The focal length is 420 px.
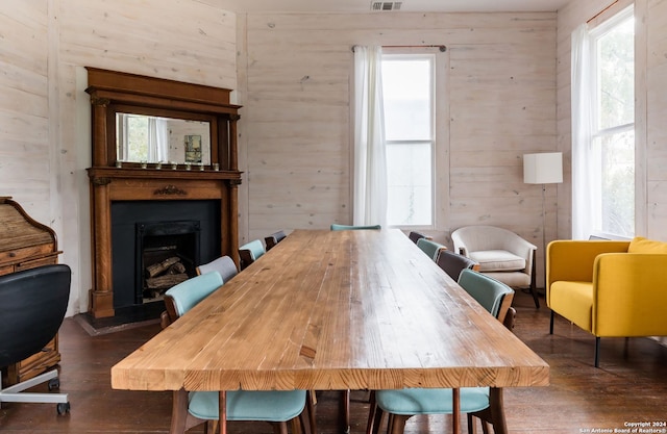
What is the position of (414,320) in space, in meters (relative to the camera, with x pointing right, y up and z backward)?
(0.23, -0.30, -1.21)

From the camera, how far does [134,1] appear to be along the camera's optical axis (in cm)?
433

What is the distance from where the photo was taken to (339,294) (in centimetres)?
151

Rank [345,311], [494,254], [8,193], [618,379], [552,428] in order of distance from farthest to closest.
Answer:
[494,254] > [8,193] > [618,379] > [552,428] > [345,311]

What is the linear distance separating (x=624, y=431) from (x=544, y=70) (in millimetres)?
4251

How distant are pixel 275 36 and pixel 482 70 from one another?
2.54 metres

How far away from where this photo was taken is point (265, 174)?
513cm

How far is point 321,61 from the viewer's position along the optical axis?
5.07 m

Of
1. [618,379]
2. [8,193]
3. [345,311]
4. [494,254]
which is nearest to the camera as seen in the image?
[345,311]

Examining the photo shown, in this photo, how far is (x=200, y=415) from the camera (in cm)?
134

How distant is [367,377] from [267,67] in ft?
15.7

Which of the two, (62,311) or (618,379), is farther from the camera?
(618,379)

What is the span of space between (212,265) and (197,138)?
3.13 metres

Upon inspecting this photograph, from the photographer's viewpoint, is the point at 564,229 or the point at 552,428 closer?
the point at 552,428

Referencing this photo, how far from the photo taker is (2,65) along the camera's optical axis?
11.3 feet

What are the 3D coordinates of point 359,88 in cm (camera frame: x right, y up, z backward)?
(31, 155, -503)

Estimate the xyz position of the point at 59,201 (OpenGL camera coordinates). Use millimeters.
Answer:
(-2596, 148, -3947)

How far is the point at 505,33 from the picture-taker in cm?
503

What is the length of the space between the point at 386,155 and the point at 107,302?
11.2 feet

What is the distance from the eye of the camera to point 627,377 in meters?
2.63

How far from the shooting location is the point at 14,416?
2.20 metres

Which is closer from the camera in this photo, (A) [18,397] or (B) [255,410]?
(B) [255,410]

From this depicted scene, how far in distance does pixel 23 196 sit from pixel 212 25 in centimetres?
271
